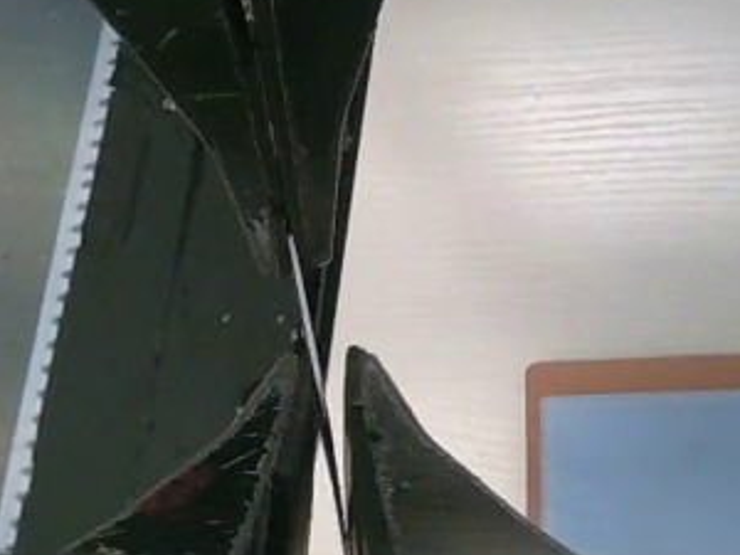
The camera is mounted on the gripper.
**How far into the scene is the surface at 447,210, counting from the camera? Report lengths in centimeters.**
38.7cm

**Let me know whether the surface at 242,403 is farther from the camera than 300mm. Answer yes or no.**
yes

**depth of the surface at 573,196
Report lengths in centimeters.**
37.1cm

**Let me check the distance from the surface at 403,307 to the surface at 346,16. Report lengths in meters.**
0.267m

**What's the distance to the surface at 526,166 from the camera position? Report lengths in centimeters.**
38.1cm

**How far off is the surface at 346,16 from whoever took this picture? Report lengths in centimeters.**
11.9cm

